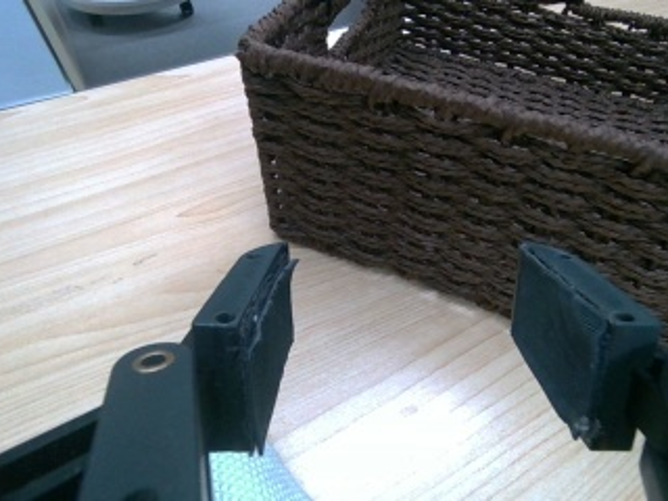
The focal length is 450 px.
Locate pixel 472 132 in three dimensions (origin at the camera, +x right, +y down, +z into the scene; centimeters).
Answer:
(6.0, -5.1, 19.4)

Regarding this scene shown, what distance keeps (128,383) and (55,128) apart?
0.365m

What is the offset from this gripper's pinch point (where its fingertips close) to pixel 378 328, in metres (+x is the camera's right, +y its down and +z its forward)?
(0.009, 0.034, 0.130)

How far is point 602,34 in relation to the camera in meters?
0.354

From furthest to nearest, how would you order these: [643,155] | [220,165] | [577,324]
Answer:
[220,165], [643,155], [577,324]

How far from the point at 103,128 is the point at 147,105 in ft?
0.133

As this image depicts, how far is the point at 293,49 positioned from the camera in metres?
0.270

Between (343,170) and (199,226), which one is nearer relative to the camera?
(343,170)

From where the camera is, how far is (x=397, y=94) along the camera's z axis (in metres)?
0.196

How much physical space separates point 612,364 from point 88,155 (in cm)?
35.8

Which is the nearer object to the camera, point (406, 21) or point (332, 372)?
point (332, 372)

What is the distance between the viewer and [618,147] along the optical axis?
170 mm

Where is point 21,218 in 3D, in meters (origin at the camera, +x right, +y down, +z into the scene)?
(-0.198, -0.021, 0.297)

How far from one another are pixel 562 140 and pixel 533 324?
120mm

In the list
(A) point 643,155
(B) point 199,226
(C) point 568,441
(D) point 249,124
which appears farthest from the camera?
(D) point 249,124

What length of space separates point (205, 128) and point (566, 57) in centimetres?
30.4

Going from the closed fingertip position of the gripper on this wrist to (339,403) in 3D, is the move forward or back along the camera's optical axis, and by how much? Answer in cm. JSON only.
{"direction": "forward", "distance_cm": 10.4}

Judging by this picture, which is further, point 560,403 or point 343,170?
point 343,170

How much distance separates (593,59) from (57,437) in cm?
43.5

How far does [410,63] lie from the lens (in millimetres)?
397

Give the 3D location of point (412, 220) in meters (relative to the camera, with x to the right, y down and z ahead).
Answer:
(0.041, -0.016, 0.234)

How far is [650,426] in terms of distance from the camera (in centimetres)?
6.4

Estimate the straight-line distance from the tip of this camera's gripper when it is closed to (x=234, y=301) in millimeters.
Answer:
48

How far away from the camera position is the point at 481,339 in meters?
0.237

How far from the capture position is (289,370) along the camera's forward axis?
22.8 centimetres

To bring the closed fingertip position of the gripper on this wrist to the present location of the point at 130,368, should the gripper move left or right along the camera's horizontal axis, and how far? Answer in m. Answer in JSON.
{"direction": "left", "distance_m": 0.045}

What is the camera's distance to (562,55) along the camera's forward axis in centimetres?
37.1
